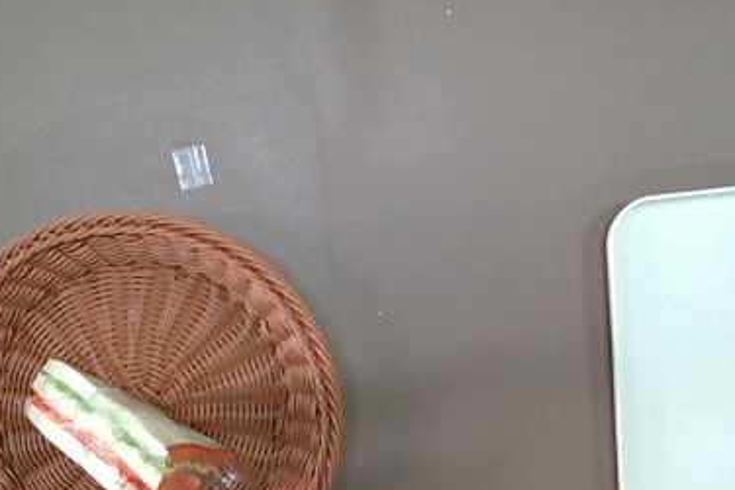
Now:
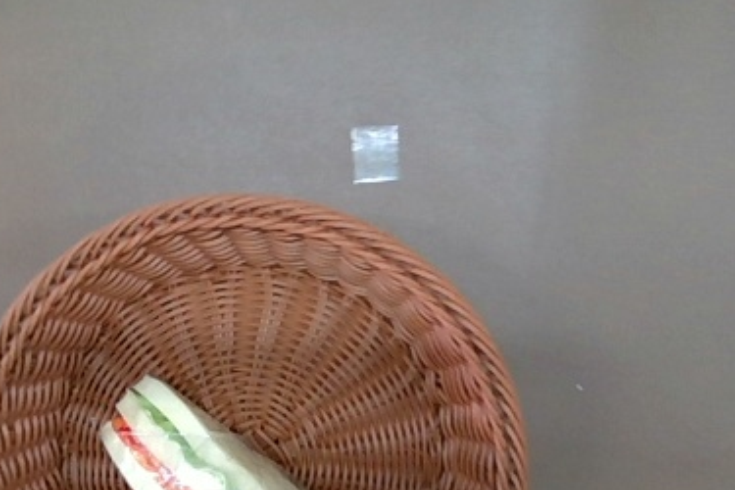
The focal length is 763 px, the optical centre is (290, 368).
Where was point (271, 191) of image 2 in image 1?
[121, 207]
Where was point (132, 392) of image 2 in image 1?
[41, 373]
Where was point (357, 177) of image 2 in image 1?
[183, 186]
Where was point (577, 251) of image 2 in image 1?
[356, 212]
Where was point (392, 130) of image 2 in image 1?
[201, 147]
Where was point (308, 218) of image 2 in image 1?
[140, 221]
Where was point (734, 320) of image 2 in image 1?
[483, 242]
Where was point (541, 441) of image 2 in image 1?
[361, 359]
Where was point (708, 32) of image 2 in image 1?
[415, 37]
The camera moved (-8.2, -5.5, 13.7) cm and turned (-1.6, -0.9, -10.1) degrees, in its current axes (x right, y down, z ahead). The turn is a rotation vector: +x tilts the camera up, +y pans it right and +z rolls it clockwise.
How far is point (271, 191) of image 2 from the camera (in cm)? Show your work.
In image 1: (121, 207)
Lens distortion: small
With the camera's turn undone = (121, 207) rotated by (1.6, 0.9, 10.1) degrees = (165, 159)
Parallax in x = 165 - 271 = -106 px
Pixels from centre = 165 - 290 = -125 px
Depth = (focal length · move right - pixels from centre · move ahead) / parallax = (763 · (-8.2) - (-125) · 13.7) / (-106) = (-6256.6 - (-1712.5)) / (-106) = -4544.1 / (-106) = 42.9 cm
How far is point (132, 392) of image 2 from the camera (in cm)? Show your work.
In image 1: (41, 373)
Lens distortion: small
With the camera's turn undone = (41, 373) rotated by (1.6, 0.9, 10.1) degrees = (59, 309)
Parallax in y = 309 - 392 = -83 px
Pixels from centre = 309 - 368 = -59 px
Depth = (focal length · move down - pixels from centre · move ahead) / parallax = (763 · (-5.5) - (-59) · 13.7) / (-83) = (-4196.5 - (-808.3)) / (-83) = -3388.2 / (-83) = 40.8 cm
